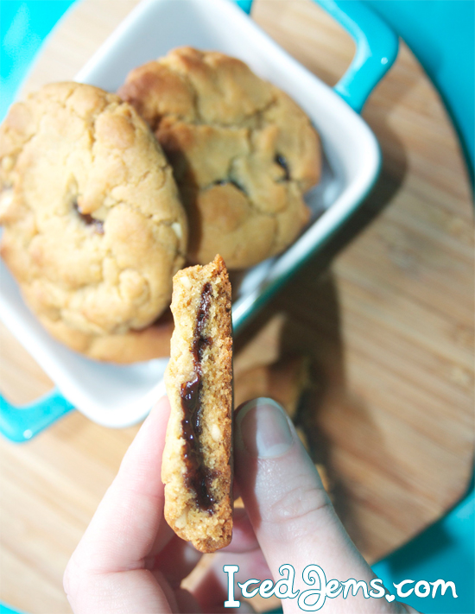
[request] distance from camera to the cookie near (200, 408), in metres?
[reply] The distance from the camera to the cookie near (200, 408) is 0.164 metres.
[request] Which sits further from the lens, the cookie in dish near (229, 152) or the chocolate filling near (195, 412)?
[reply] In this photo, of the chocolate filling near (195, 412) and the cookie in dish near (229, 152), the more distant one is the cookie in dish.
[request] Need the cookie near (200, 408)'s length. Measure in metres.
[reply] At full length, the cookie near (200, 408) measures close to 0.070 metres.
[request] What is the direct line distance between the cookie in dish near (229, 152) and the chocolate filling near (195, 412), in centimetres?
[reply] As the crow flies, the cookie in dish near (229, 152) to the chocolate filling near (195, 412) is 10.0 centimetres.
